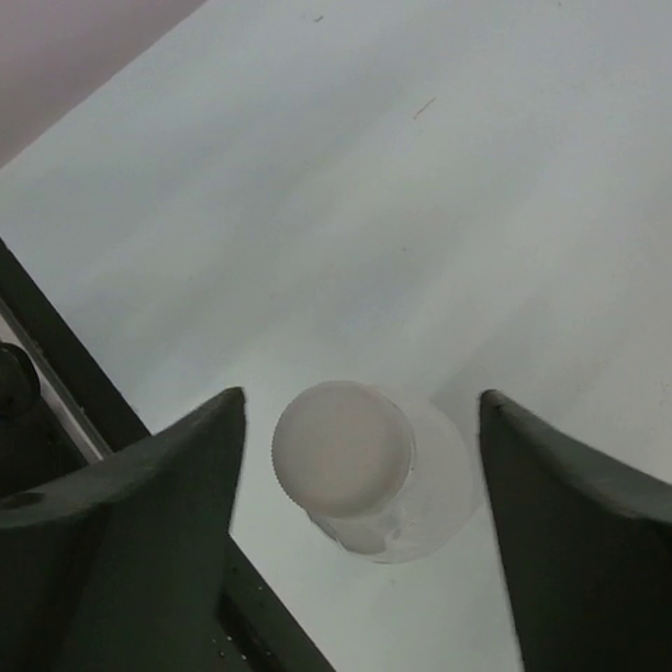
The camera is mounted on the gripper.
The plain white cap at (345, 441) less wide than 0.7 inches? No
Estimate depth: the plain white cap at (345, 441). Somewhere near 12.6 centimetres.
